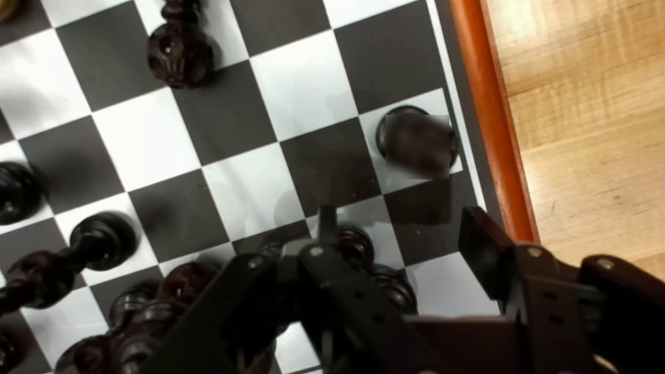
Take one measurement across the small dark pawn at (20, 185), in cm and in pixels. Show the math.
Real span ≈ 2.6 cm
Opposite edges: (20, 164), (20, 219)
Span in the image = 219 − 164 = 55 px
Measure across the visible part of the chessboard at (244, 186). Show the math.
Real span ≈ 21.8 cm
Opposite edges: (43, 186), (493, 186)
Span in the image = 493 − 43 = 450 px
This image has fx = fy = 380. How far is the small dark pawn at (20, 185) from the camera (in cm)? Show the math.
Depth = focal length × real span ÷ span in the image = 380 × 2.6 ÷ 55 = 18.0 cm
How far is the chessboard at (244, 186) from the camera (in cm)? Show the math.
Depth = focal length × real span ÷ span in the image = 380 × 21.8 ÷ 450 = 18.4 cm
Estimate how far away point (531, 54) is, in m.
0.185
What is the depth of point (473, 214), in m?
0.157
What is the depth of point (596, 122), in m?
0.192
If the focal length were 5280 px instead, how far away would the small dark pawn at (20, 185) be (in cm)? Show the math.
Depth = focal length × real span ÷ span in the image = 5280 × 2.6 ÷ 55 = 249.6 cm
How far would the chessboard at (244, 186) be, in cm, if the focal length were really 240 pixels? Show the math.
Depth = focal length × real span ÷ span in the image = 240 × 21.8 ÷ 450 = 11.6 cm
